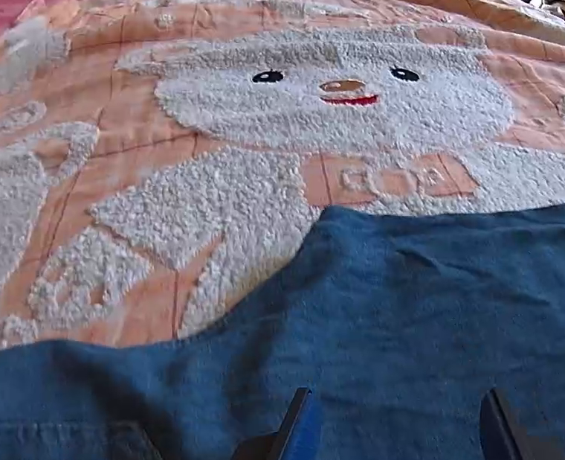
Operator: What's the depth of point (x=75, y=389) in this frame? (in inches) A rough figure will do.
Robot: 5 in.
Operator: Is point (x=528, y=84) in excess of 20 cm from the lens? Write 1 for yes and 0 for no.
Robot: 1
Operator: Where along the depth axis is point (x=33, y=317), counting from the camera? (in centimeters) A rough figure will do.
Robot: The camera is 20 cm from point (x=33, y=317).
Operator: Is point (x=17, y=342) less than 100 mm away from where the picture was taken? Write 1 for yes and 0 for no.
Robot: 0
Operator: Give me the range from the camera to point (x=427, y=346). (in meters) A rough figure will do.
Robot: It's about 0.16 m away.
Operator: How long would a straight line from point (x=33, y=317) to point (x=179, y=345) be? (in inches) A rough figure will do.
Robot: Straight line: 3 in.
